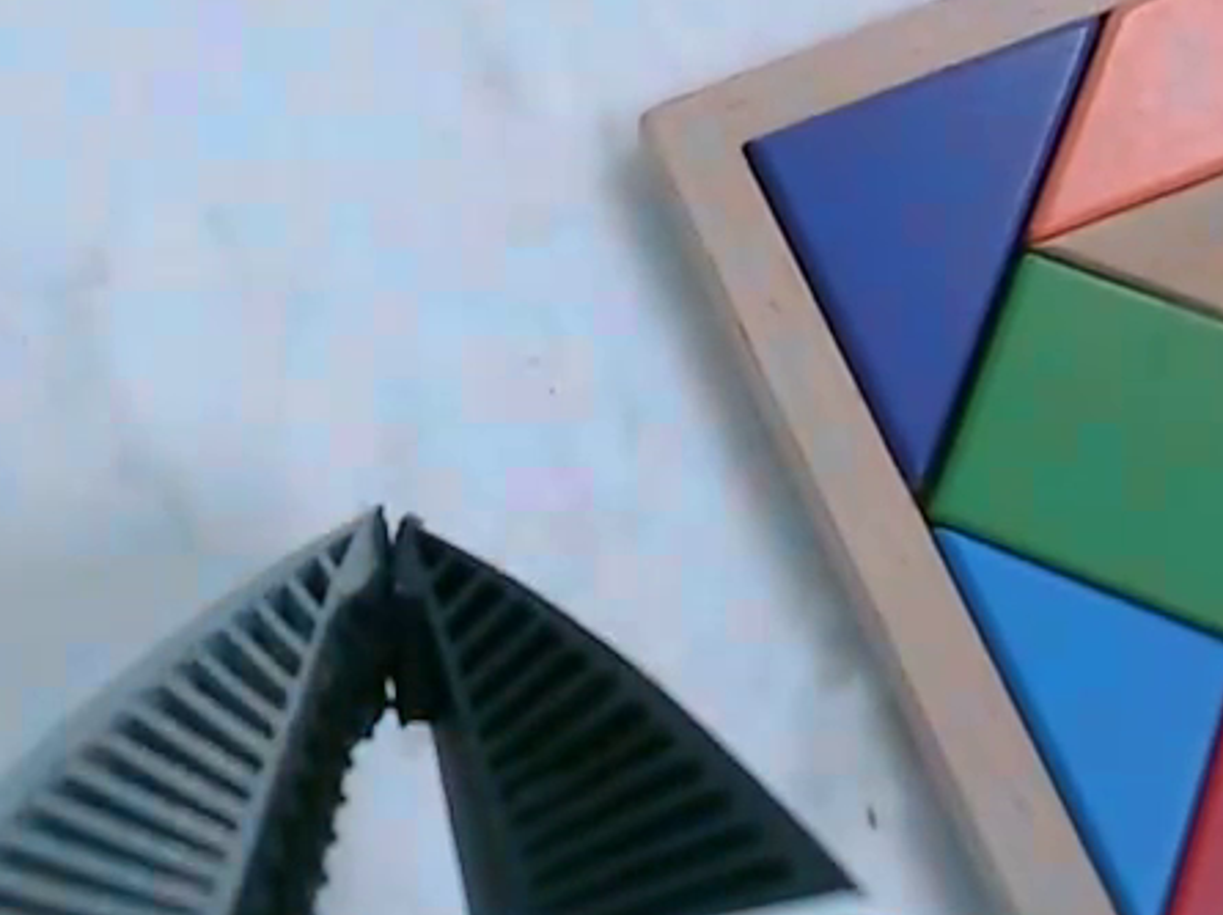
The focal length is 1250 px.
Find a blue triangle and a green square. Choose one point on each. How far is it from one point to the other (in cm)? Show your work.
Blue triangle: pixel (1117, 685), depth ≈ 14.0 cm
Green square: pixel (1130, 438), depth ≈ 14.4 cm
Offset in the image plane ≈ 2.7 cm
Depth offset = 14.4 - 14.0 = 0.4 cm
Distance = √(offset in the image plane² + depth offset²) = √(2.7² + 0.4²) = 2.7 cm
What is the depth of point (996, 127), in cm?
14.9
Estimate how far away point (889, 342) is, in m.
0.146
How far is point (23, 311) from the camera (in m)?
0.166
